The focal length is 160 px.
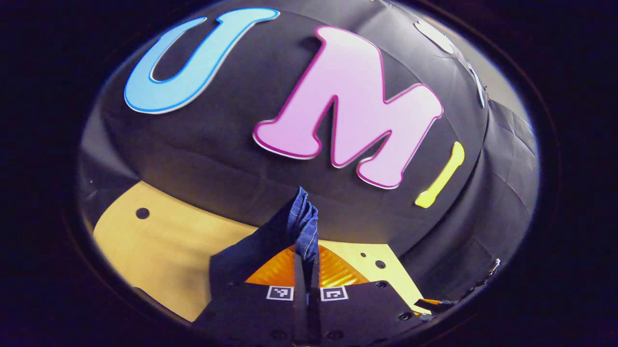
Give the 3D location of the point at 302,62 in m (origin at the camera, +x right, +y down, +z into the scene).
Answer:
(-0.008, -0.186, 0.164)

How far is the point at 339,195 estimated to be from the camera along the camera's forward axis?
1.062 feet

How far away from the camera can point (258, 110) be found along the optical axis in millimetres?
196

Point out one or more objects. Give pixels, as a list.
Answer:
- lifted cuffs [303,224]

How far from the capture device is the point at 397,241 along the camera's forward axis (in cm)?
55.0

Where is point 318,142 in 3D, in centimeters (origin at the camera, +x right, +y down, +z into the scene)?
(1.6, -6.1, 24.3)

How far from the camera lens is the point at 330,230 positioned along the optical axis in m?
0.418

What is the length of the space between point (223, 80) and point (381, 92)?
9.90 inches

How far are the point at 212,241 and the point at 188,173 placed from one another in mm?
234

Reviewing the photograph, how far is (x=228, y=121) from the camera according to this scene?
0.196 metres

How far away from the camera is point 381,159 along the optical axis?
0.282 m

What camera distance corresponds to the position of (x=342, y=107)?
0.215 m

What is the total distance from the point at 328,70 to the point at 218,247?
0.506 m

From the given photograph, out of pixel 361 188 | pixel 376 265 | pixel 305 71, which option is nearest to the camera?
pixel 305 71

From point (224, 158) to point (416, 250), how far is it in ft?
3.228

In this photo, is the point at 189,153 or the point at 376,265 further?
the point at 376,265

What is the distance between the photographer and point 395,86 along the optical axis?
20.1 cm

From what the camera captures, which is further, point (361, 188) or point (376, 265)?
point (376, 265)
